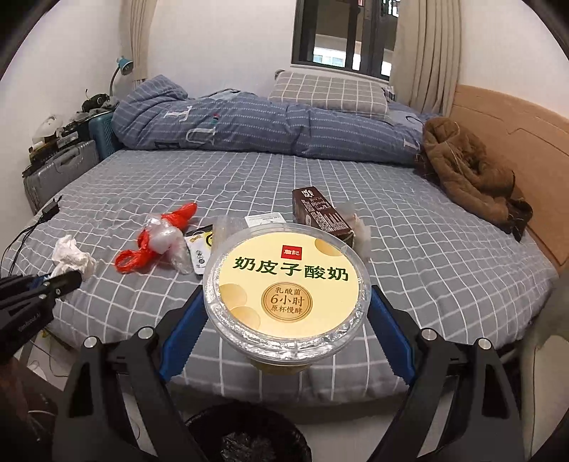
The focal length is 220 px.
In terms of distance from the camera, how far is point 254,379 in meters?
0.216

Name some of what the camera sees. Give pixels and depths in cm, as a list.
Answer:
- yogurt cup (286, 288): 10.3 cm

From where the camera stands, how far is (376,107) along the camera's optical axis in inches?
33.50

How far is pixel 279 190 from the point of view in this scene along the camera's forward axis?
1.937 ft

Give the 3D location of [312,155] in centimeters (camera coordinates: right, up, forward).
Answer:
(9.3, 32.3, 88.0)

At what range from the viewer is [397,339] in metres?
0.073

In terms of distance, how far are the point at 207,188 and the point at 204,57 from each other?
106.8 cm

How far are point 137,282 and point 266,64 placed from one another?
1.320 meters

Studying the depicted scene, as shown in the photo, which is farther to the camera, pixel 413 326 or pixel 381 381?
pixel 381 381

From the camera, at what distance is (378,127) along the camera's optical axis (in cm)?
83.9

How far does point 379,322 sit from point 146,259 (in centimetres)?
35.5

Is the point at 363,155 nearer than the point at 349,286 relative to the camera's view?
No

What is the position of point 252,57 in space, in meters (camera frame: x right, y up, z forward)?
(-0.223, 1.045, 0.996)

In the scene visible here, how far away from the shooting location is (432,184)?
801 mm

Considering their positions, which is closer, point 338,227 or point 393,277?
point 338,227

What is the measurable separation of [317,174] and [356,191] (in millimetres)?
167

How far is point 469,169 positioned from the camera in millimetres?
635

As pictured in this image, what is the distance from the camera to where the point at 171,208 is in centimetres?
46.3
